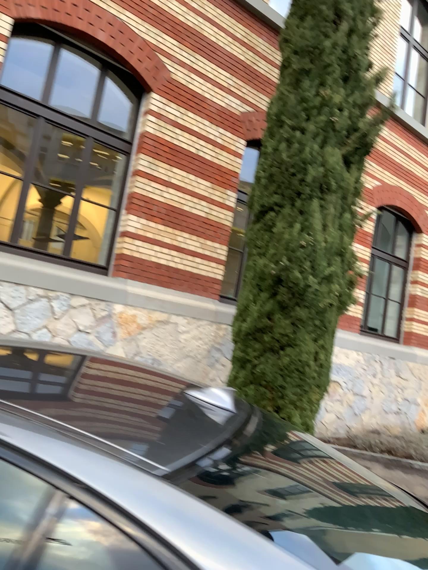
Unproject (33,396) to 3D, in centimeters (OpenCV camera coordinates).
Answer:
(-40, 26, 105)

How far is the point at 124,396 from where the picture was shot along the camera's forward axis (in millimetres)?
1183

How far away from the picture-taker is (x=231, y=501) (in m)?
0.90

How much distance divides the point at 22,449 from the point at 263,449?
620 millimetres

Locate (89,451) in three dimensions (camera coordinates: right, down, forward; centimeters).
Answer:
(-23, 32, 89)

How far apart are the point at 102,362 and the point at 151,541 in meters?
0.67

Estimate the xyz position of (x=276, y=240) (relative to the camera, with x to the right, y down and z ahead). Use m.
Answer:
(0.66, -0.40, 4.98)

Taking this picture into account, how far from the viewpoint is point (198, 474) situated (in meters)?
0.94

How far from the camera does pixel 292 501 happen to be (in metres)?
1.25

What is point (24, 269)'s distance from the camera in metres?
5.00

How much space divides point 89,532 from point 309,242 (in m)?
4.43

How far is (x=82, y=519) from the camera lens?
80 cm

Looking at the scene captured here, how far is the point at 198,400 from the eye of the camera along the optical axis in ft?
4.50

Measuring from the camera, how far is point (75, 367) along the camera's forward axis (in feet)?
4.15

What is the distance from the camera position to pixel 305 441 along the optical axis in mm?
1471
